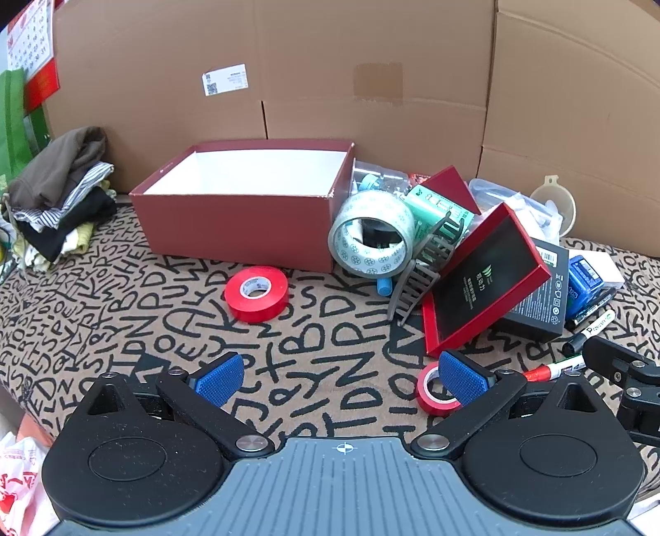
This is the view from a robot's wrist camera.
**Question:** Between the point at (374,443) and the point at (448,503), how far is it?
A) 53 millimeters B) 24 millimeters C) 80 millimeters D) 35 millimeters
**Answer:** B

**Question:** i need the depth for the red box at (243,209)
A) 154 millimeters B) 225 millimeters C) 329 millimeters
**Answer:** C

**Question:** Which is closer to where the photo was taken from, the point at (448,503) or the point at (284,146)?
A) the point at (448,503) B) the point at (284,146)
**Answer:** A

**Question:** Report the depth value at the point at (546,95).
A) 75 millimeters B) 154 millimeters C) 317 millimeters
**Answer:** C

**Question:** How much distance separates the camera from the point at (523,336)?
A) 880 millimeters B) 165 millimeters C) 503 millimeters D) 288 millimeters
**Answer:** D

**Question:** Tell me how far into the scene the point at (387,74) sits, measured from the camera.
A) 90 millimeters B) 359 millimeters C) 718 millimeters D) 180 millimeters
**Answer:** B

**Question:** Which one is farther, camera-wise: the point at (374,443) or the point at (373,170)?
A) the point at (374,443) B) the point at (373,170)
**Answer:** B

